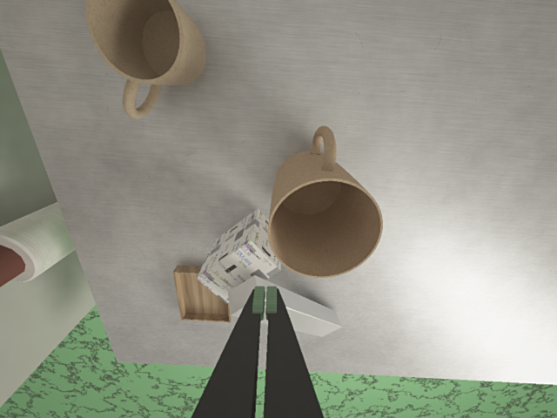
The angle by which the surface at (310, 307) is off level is 90°.
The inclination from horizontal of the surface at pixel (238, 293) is 66°.
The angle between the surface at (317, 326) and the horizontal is 24°.
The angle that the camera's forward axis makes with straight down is 25°.
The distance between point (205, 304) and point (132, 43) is 0.38 meters.
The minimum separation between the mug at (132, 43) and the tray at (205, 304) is 0.22 meters.
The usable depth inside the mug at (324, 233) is 0.12 meters.
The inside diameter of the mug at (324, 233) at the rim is 0.09 meters.
